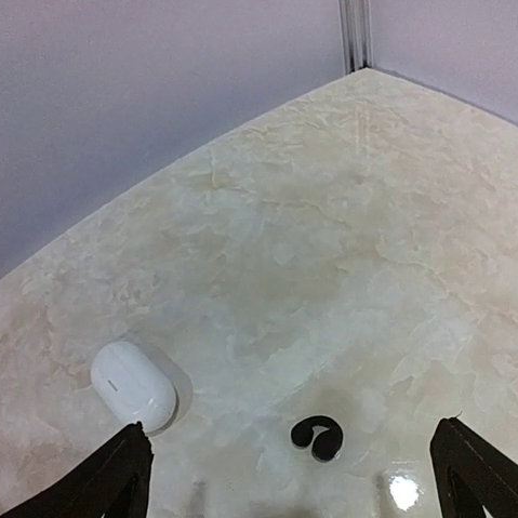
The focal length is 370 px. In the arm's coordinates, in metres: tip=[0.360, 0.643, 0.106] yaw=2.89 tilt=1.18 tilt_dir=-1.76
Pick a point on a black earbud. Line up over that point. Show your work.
Black earbud: at (327, 445)
Where the gripper would land: (321, 485)
Gap right in the picture ≈ 0.004 m
Gap up in the picture ≈ 0.021 m
Picture right, in the arm's axes = (cos(yaw), sin(yaw)) = (cos(2.89), sin(2.89)) = (-0.969, 0.249)
Picture up, in the arm's axes = (-sin(yaw), cos(yaw)) = (-0.249, -0.969)
Move = gap right × picture right + gap up × picture up = 0.004 × (-0.969, 0.249) + 0.021 × (-0.249, -0.969) = (-0.009, -0.019) m
Target = tip + move = (0.360, 0.643) + (-0.009, -0.019) = (0.351, 0.624) m
Distance to move = √((-0.009)² + (-0.019)²) = 0.021 m
Lined up to begin with (within 0.02 m)? 0.021 ≥ 0.02, so no
